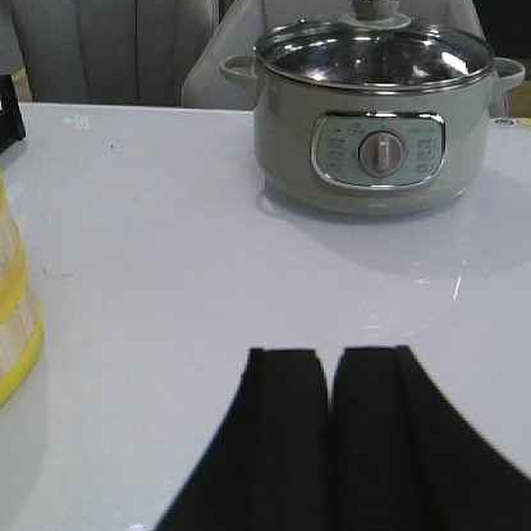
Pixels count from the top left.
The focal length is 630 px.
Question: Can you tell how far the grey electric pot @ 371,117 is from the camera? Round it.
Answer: Roughly 55 cm from the viewpoint.

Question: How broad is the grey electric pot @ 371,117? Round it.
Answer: 26 cm wide.

